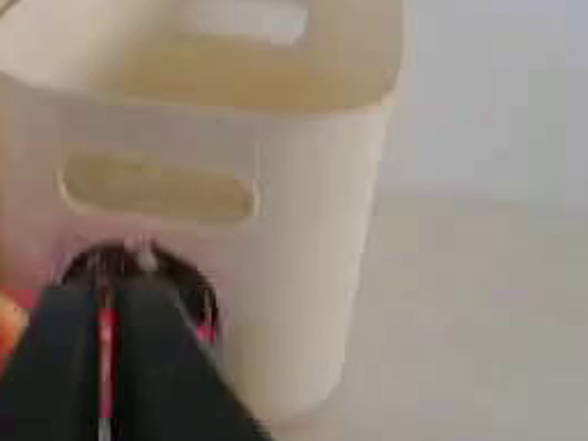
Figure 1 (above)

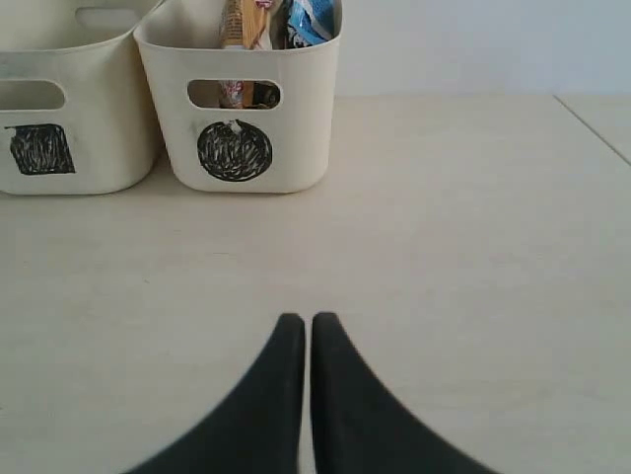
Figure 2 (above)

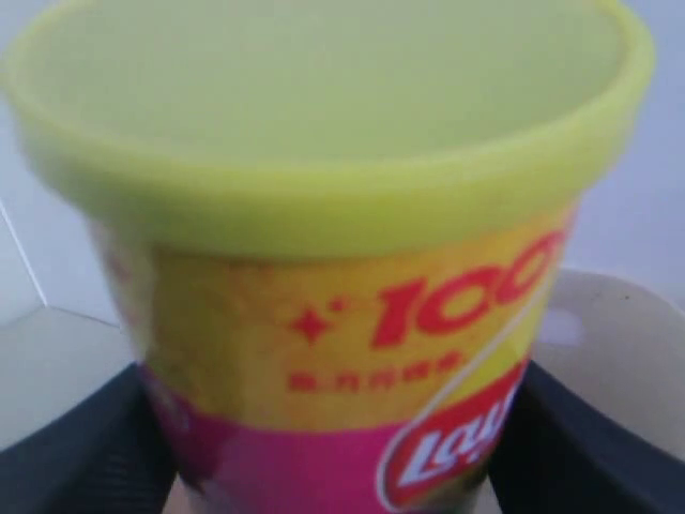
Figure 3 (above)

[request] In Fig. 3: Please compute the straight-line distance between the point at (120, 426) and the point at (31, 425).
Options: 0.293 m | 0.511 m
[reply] 0.511 m
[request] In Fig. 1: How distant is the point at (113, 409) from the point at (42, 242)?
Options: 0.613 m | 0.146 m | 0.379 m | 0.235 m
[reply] 0.379 m
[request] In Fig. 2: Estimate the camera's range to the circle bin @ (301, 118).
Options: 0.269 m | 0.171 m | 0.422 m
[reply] 0.422 m
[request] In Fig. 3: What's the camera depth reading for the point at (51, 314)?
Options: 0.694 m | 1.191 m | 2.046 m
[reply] 0.694 m
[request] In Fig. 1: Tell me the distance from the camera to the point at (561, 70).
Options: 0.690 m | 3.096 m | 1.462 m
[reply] 0.690 m
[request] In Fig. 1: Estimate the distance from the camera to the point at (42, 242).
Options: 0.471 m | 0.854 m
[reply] 0.471 m
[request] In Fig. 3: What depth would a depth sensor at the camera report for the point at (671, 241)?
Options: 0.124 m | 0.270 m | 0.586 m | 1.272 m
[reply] 0.270 m
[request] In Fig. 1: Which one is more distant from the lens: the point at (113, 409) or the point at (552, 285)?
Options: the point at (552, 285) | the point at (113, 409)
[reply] the point at (552, 285)
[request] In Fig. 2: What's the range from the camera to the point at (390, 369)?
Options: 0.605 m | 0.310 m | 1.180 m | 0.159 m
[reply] 0.310 m
